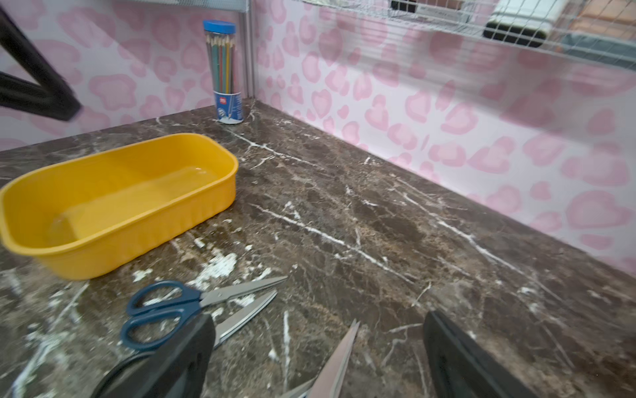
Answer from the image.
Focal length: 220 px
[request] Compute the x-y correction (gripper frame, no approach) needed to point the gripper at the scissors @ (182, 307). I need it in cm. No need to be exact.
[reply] The in-plane displacement from the gripper axis to the scissors @ (182, 307) amounts to 15 centimetres to the left and 12 centimetres down.
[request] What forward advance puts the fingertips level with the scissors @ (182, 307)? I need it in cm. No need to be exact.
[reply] 10 centimetres more.
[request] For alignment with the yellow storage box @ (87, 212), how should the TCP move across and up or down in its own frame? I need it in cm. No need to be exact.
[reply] Move 33 centimetres to the left and 7 centimetres down.
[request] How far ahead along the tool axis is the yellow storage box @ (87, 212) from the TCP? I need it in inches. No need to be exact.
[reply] About 8 inches along the axis.
